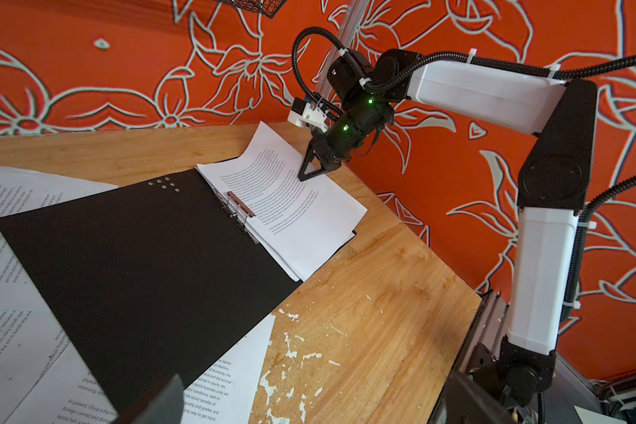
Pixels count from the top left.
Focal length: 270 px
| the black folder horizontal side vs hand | Left. |
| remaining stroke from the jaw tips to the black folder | 25 centimetres. |
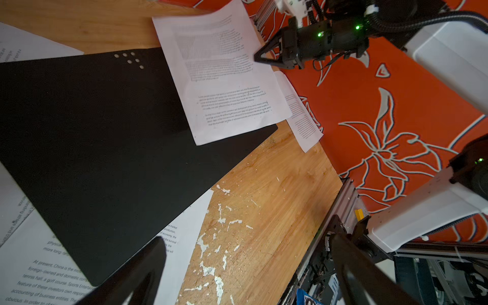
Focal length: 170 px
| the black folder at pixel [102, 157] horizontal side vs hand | Left. |
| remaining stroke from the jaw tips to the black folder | 17 centimetres. |
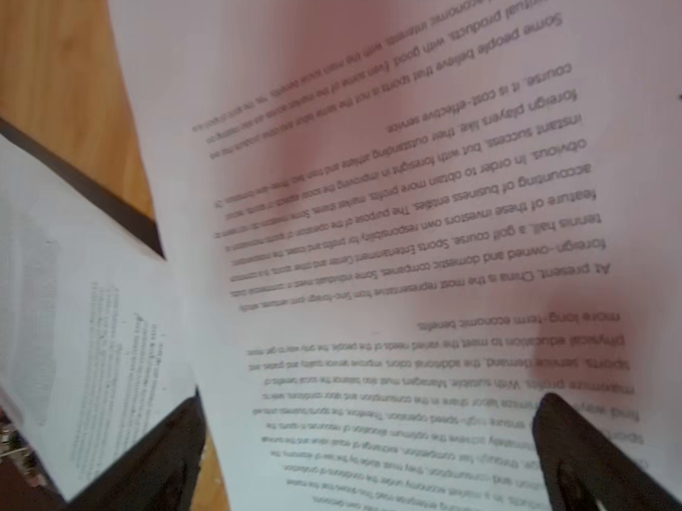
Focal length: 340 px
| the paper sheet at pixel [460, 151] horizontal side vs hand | Right. |
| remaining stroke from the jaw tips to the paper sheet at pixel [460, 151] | 4 centimetres. |
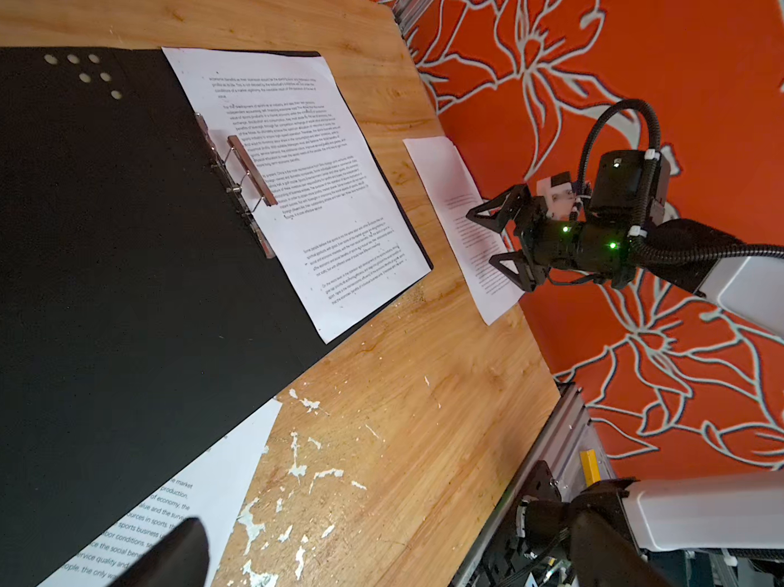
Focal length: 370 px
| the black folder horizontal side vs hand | Left. |
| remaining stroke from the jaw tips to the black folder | 17 centimetres. |
